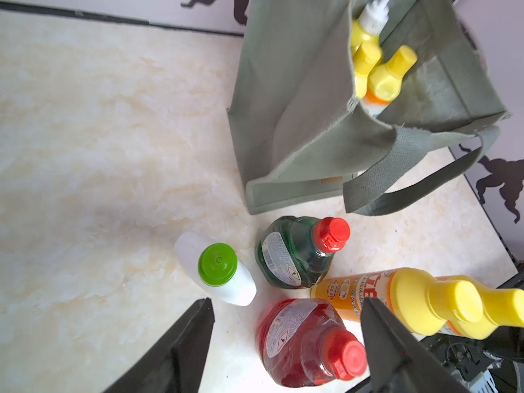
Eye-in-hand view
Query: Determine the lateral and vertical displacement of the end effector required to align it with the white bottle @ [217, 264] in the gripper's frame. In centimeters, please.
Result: 4.8 left and 2.8 down
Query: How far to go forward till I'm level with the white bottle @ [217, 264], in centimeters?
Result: 5.5
